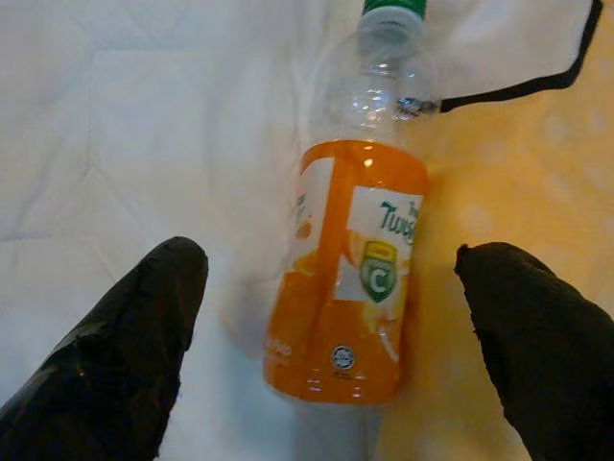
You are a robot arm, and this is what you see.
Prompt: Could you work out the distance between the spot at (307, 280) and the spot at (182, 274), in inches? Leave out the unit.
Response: 2.2

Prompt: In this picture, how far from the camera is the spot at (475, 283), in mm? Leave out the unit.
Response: 95

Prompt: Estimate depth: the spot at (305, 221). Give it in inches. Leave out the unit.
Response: 5.5

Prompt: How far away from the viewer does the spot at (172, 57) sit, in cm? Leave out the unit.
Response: 18.4

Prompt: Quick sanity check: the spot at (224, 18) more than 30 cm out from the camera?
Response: no

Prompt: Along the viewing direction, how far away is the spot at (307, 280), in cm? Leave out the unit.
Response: 13.3

